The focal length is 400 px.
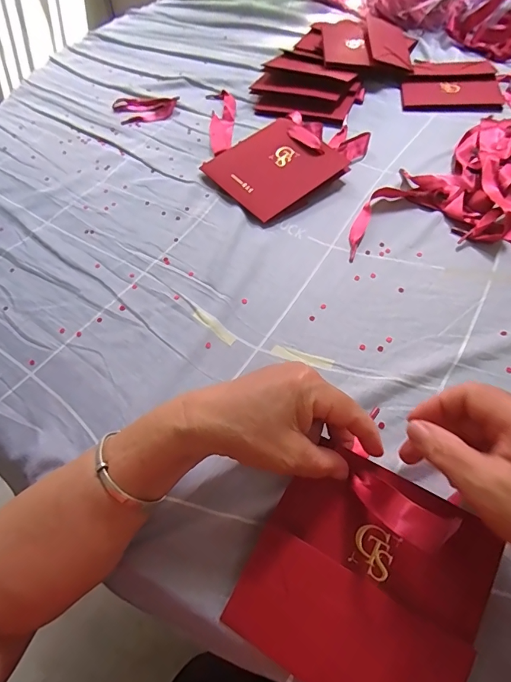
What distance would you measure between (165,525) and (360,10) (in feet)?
3.209

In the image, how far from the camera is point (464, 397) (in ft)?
0.805

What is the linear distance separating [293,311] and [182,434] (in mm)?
198

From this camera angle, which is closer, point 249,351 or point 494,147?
point 249,351

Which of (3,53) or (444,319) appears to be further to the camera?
(3,53)

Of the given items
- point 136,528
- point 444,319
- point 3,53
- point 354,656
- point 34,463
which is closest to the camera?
point 354,656

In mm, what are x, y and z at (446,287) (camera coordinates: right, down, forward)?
(195, -54, 410)

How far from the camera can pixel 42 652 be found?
0.974m

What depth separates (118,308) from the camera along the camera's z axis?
42.6 centimetres

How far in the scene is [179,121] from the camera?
25.08 inches

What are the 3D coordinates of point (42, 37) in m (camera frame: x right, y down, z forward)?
(-0.777, -1.111, 1.470)

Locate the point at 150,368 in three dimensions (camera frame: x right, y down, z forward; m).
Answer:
(-0.100, 0.026, 0.381)

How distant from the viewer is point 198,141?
603 mm

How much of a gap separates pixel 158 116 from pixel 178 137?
0.255ft

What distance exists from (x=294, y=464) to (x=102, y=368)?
0.224 metres

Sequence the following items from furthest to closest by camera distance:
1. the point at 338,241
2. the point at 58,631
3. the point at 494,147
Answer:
1. the point at 58,631
2. the point at 494,147
3. the point at 338,241

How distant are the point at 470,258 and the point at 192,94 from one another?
53.0 cm

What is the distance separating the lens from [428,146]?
1.818ft

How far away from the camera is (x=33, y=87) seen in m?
0.726

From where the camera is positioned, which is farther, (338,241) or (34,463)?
(338,241)

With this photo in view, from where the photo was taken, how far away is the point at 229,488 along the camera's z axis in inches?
12.09

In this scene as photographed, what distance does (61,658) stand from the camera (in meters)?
0.980

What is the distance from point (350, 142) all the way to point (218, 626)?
555mm
